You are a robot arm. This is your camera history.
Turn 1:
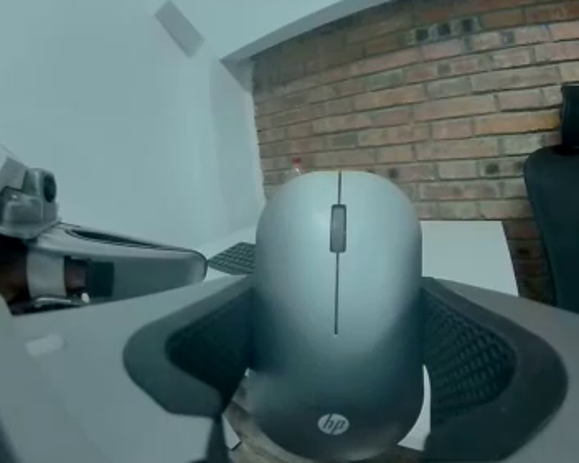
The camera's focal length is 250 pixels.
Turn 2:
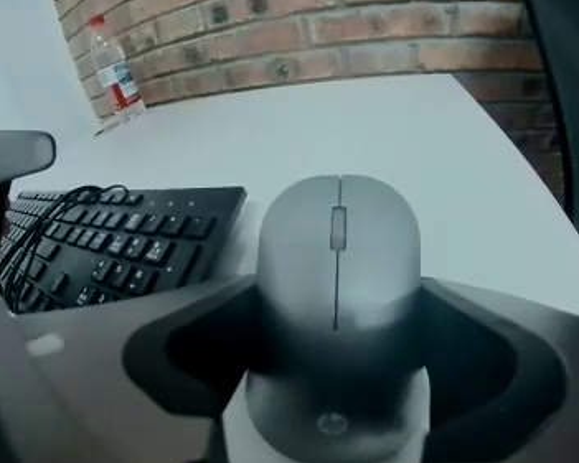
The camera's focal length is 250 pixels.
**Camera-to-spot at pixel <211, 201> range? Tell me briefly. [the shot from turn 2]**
It's about 16.1 cm away.

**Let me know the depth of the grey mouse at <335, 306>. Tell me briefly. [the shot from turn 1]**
7.9 cm from the camera.

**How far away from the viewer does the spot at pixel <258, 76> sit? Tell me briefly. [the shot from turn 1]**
Close to 92.4 cm.

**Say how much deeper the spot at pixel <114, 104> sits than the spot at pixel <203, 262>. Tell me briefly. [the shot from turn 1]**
Looks like 54.7 cm.

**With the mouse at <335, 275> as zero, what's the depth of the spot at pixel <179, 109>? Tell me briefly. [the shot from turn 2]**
36.4 cm more distance.

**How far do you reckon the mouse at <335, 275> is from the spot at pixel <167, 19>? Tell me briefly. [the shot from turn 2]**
Best guess: 54.7 cm.

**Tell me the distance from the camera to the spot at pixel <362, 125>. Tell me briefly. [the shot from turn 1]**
Estimated at 70.5 cm.

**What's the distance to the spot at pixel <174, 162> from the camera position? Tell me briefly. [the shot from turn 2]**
I'd say 28.4 cm.

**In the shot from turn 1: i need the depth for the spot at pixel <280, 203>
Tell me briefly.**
The spot at pixel <280, 203> sits about 9.3 cm away.

